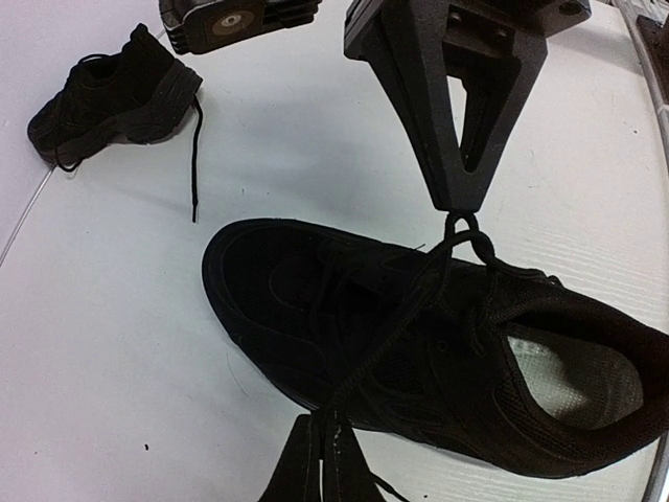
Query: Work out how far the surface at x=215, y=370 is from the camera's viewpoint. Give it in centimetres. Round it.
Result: About 24 centimetres.
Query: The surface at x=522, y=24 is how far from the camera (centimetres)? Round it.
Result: About 10 centimetres.
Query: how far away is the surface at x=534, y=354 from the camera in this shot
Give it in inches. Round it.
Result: About 6 inches.
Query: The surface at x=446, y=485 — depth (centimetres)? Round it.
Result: About 17 centimetres.
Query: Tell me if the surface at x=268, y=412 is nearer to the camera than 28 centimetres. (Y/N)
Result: Y.
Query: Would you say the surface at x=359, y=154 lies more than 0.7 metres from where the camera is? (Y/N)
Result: N.
